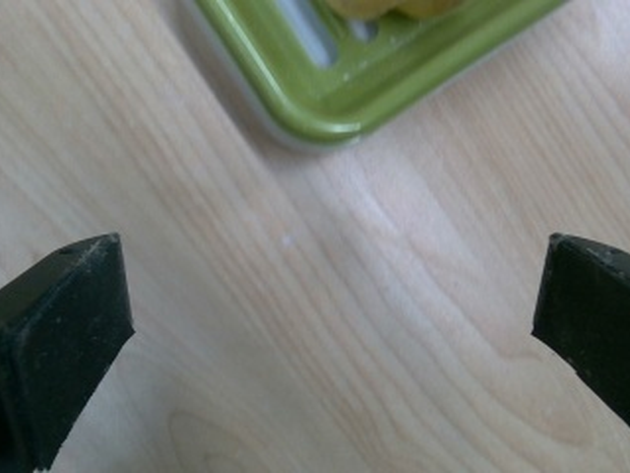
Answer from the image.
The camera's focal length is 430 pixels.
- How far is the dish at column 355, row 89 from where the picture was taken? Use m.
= 0.147
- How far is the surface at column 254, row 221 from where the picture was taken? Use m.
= 0.158
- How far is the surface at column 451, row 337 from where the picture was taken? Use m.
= 0.172
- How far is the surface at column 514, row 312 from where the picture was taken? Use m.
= 0.175
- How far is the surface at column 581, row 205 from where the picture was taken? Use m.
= 0.177
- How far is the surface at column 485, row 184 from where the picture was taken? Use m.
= 0.171
